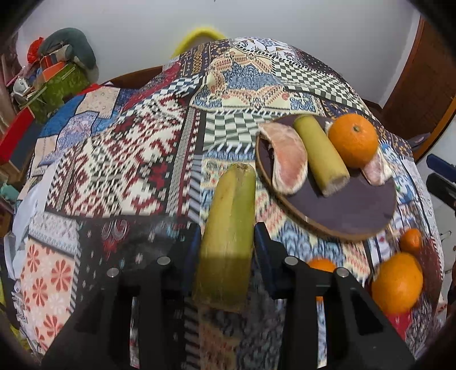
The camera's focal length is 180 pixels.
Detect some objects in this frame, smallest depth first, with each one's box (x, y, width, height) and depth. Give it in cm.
1. orange fruit: [308, 258, 29, 44], 10.5 cm
2. orange fruit: [328, 114, 50, 54], 14.7 cm
3. dark brown round plate: [255, 115, 141, 126], 14.8 cm
4. peeled pomelo segment: [258, 122, 50, 73], 14.8 cm

